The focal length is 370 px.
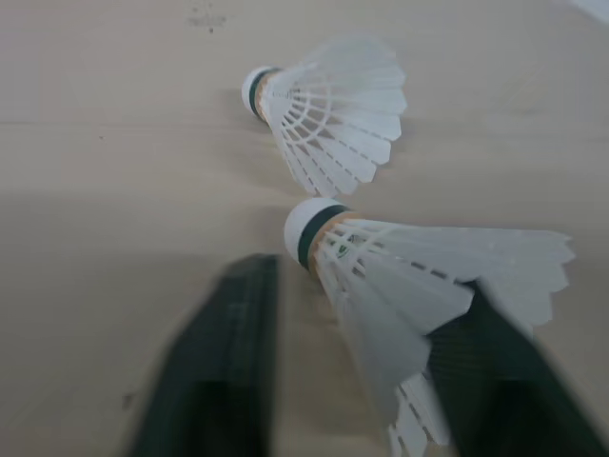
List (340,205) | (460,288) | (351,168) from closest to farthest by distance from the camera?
(460,288)
(340,205)
(351,168)

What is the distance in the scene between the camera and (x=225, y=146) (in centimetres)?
16.8

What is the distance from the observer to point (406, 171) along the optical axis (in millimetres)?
164

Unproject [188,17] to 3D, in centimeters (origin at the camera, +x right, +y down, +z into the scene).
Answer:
(-8.6, -15.6, 27.1)

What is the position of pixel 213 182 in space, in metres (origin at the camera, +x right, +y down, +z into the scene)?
(-0.037, -0.019, 0.151)

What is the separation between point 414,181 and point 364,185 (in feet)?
0.085

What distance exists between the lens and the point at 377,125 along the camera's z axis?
155mm

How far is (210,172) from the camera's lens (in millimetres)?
155

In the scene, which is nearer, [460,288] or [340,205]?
[460,288]

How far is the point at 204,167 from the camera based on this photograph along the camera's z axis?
15.6cm

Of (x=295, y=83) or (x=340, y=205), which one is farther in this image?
(x=295, y=83)

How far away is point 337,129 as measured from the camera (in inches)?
6.06

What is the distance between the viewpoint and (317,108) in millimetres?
154

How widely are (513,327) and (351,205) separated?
83mm

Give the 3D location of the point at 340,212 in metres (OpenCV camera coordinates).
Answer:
(0.010, -0.005, 0.110)

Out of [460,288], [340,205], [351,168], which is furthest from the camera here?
[351,168]

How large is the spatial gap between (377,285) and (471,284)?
0.019 meters

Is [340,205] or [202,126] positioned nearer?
[340,205]

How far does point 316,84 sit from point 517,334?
0.413ft

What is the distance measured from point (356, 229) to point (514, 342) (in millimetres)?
49

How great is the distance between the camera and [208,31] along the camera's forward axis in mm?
255

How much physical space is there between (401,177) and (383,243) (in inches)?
2.93

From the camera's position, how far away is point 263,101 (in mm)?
162
